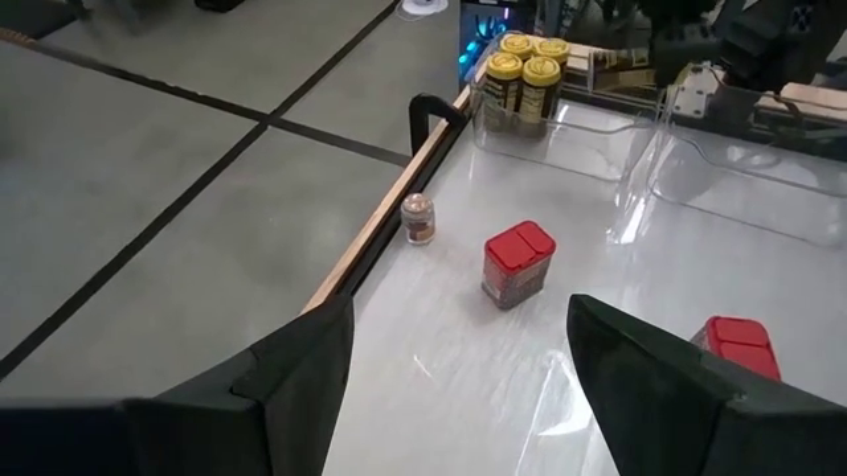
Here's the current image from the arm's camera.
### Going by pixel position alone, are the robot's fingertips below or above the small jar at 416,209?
Below

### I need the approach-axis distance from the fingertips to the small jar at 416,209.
Roughly 39.7 cm

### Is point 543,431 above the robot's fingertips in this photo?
No

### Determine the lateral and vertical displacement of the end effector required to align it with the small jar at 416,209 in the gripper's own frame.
Left 2.4 cm and down 8.3 cm

